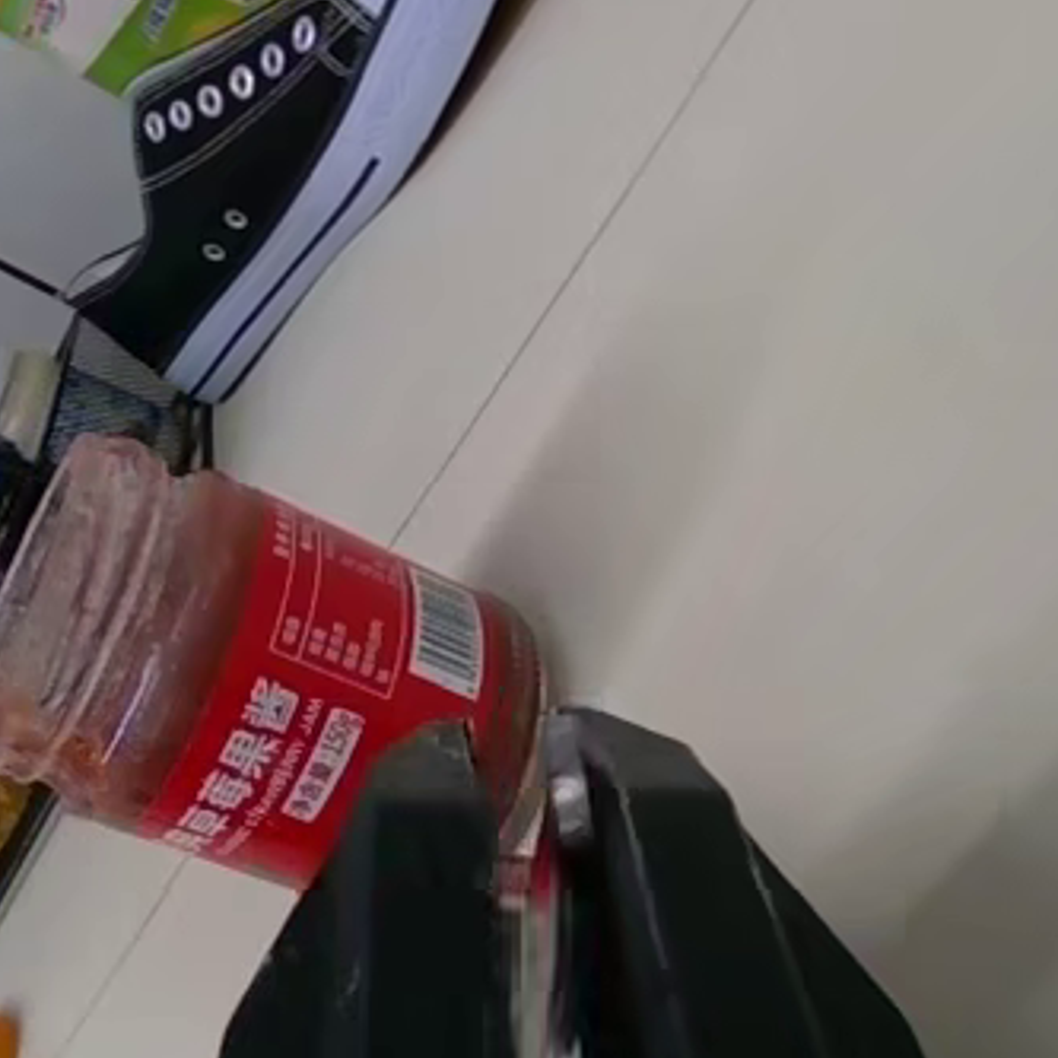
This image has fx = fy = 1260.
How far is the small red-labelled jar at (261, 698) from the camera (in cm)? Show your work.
Physical size ≈ 5.3 cm
Edges: (203, 852), (327, 526)
Size in the image = √((327 − 203)² + (852 − 526)²) = 349 px
Depth = focal length × physical size / size in the image = 1260 × 5.3 / 349 = 19.1 cm
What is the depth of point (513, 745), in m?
0.192
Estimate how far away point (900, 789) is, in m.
0.126
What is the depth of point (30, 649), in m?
0.179
